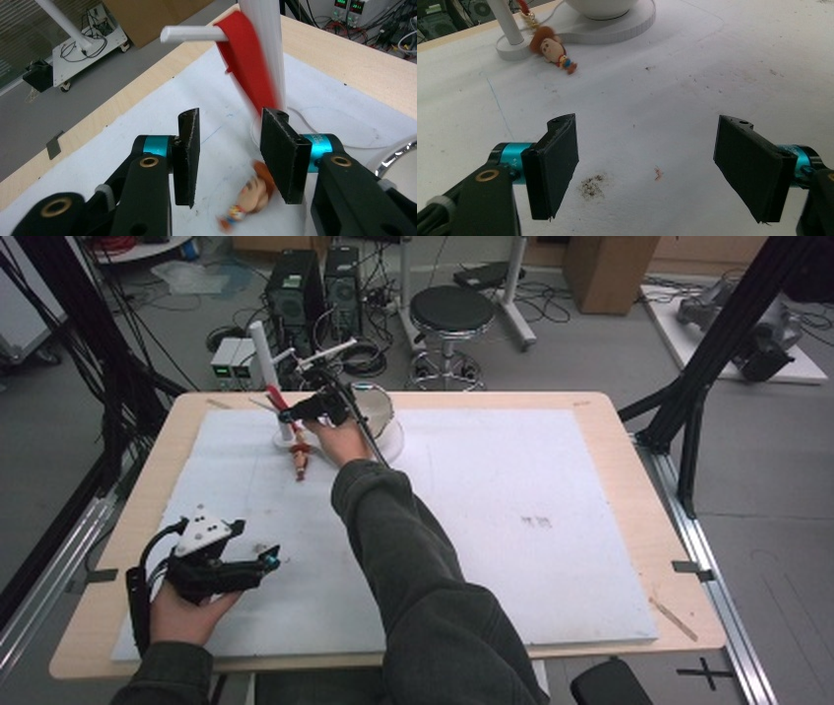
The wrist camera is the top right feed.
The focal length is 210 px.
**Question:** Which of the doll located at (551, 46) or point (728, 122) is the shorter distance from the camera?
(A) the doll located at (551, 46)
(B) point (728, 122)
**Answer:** (B)

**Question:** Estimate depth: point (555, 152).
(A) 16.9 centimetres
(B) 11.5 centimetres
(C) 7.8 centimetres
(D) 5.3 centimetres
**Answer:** (C)

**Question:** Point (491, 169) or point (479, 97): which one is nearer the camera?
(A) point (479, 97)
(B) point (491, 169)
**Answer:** (B)

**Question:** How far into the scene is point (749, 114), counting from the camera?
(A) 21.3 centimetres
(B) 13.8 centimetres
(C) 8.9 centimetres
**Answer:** (A)

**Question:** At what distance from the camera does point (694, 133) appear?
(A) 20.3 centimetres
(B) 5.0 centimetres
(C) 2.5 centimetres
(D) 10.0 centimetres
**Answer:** (A)

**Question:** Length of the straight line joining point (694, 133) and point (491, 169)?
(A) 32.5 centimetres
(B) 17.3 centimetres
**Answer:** (B)

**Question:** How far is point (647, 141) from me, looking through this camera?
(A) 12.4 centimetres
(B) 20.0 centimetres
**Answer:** (B)

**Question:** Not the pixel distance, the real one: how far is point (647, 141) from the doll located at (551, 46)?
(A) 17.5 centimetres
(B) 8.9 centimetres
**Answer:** (A)

